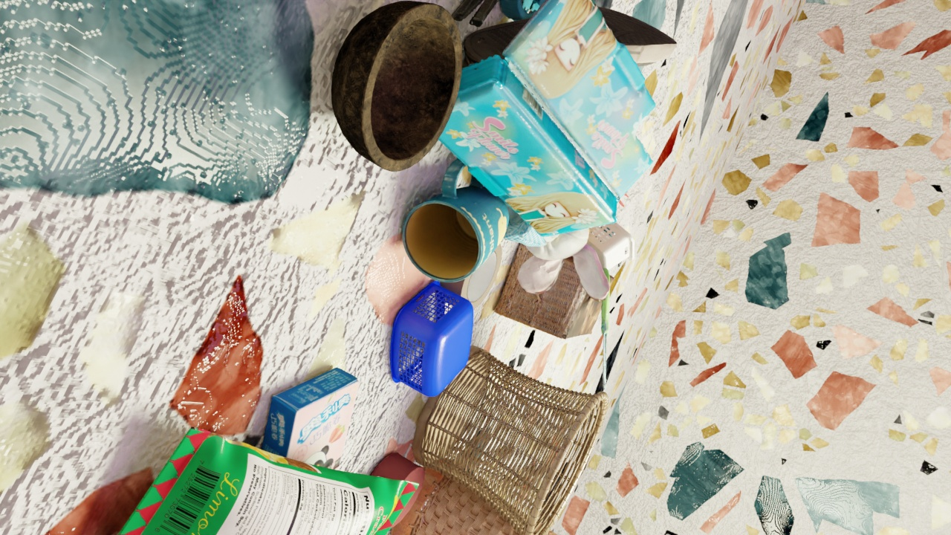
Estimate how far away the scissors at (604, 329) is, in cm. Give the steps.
Opposite edges: (605, 271), (603, 390)
Actual size across the line of sight ~ 16.6 cm
Size in pixels = sqrt((605 - 603)**2 + (390 - 271)**2) = 119 px
Focal length ~ 680 px
Distance = focal length * actual size / size in pixels = 680 * 16.6 / 119 = 94.9 cm
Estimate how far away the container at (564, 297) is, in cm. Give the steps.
Opposite edges: (505, 278), (599, 314)
Actual size across the line of sight ~ 15.3 cm
Size in pixels = sqrt((599 - 505)**2 + (314 - 278)**2) = 101 px
Distance = focal length * actual size / size in pixels = 680 * 15.3 / 101 = 103.0 cm
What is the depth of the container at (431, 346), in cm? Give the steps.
Opposite edges: (433, 281), (432, 396)
Actual size across the line of sight ~ 13.0 cm
Size in pixels = sqrt((433 - 432)**2 + (396 - 281)**2) = 115 px
Distance = focal length * actual size / size in pixels = 680 * 13.0 / 115 = 76.9 cm
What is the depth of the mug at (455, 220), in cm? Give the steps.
Opposite edges: (488, 192), (418, 270)
Actual size across the line of sight ~ 10.5 cm
Size in pixels = sqrt((488 - 418)**2 + (270 - 192)**2) = 105 px
Distance = focal length * actual size / size in pixels = 680 * 10.5 / 105 = 68.0 cm
